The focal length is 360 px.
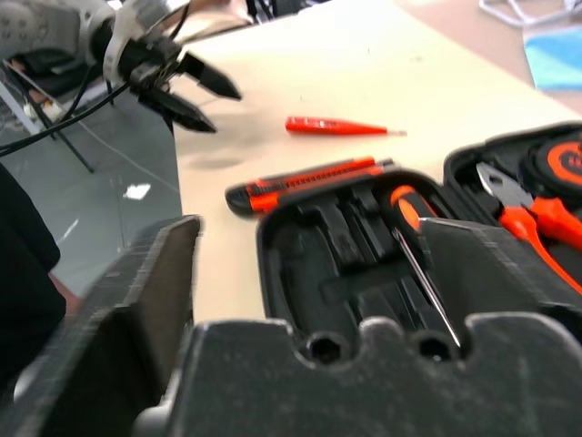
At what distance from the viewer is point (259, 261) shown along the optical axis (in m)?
0.25

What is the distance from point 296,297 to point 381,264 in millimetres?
64

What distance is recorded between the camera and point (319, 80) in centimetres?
46.1

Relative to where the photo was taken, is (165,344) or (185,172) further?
(185,172)

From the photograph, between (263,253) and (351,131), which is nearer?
(263,253)

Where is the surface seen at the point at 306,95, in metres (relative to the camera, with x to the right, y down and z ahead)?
(0.021, -0.150, 0.440)

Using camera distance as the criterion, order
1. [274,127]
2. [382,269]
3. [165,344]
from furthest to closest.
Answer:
[274,127]
[382,269]
[165,344]

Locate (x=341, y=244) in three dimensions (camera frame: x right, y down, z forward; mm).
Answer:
(37, 19, 255)

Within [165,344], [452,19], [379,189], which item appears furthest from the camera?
[452,19]

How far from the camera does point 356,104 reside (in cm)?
40.6

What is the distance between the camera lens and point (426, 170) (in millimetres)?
310

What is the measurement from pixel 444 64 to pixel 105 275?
0.47 m

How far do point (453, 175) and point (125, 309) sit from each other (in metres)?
0.26

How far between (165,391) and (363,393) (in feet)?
0.16

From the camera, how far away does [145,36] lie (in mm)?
348

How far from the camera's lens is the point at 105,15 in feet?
1.14

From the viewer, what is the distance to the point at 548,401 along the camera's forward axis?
43 millimetres

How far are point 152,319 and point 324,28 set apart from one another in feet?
2.03

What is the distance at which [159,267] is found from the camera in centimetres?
7.4

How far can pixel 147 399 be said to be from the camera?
0.239 ft

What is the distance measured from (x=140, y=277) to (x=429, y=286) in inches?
7.66

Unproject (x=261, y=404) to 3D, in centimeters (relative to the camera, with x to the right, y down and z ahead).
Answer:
(-0.3, 2.3, 4.3)

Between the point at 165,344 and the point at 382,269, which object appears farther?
the point at 382,269
